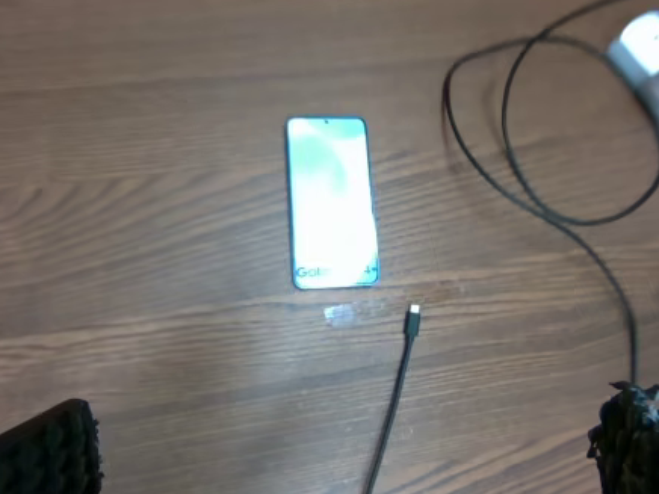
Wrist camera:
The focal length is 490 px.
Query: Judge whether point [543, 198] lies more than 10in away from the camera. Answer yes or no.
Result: yes
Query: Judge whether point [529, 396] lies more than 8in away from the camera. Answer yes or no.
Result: yes
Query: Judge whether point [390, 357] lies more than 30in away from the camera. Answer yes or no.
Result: no
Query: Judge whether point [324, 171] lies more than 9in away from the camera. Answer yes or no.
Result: yes
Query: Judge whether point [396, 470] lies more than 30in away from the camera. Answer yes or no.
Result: no
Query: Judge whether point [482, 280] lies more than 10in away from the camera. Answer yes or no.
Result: yes
